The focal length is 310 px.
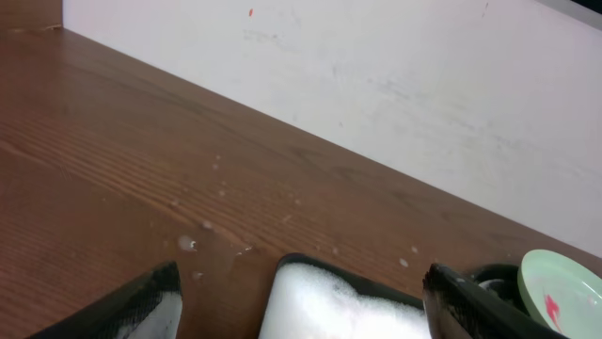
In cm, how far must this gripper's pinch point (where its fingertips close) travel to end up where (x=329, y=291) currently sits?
19.1

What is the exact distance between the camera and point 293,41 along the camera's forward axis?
0.535 meters

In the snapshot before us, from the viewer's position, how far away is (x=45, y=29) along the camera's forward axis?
1.788 feet

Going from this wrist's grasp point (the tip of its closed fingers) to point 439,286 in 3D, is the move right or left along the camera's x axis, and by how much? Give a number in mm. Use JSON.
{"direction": "right", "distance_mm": 39}

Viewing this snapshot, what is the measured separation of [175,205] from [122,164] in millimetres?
84

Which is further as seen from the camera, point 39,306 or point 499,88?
point 499,88

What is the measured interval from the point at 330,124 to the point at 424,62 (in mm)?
197

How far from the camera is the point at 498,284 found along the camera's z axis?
404 millimetres

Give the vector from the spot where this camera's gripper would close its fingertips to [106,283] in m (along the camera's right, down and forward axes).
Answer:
(-0.149, 0.053, 0.136)

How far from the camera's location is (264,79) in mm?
573

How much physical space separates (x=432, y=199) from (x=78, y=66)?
0.651 m

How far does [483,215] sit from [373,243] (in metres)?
0.344

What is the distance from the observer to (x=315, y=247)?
35.4 cm

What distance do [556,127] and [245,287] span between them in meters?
0.602

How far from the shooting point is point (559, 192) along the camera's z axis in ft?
1.977

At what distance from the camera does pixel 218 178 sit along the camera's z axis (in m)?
0.389

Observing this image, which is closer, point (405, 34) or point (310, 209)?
point (310, 209)

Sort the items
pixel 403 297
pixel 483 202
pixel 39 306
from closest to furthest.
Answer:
pixel 39 306
pixel 403 297
pixel 483 202

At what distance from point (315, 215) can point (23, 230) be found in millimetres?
289

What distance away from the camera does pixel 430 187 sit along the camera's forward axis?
0.616 metres

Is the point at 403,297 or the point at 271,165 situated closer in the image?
the point at 403,297

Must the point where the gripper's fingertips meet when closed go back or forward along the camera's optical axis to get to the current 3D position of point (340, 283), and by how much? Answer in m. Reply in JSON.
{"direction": "forward", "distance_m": 0.185}

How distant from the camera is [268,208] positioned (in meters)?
0.377

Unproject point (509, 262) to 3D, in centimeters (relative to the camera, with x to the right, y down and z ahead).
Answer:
(33.9, 15.1, 49.7)

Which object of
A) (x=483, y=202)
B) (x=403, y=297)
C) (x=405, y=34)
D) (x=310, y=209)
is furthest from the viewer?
(x=483, y=202)

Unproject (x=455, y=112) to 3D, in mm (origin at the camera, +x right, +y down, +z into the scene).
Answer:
(277, -105, 553)

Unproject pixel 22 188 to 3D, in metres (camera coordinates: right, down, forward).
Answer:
(-0.251, 0.017, 0.269)
